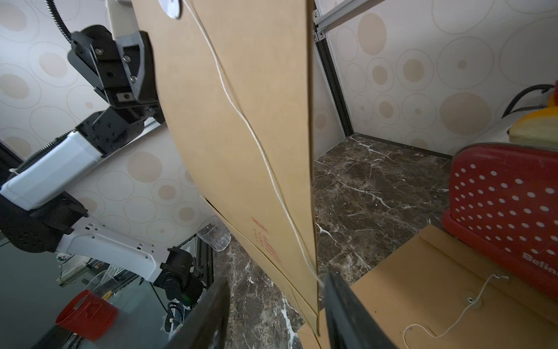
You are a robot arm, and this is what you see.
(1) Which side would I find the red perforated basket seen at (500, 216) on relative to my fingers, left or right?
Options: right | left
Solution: right
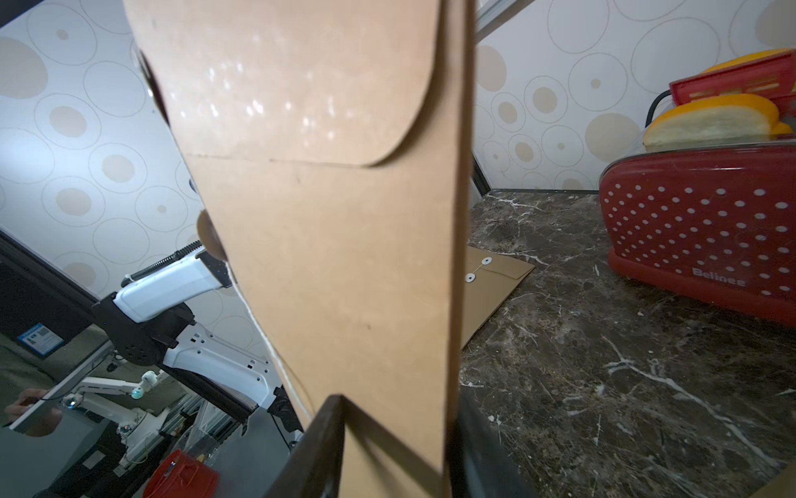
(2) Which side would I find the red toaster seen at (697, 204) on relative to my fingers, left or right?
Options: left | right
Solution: right
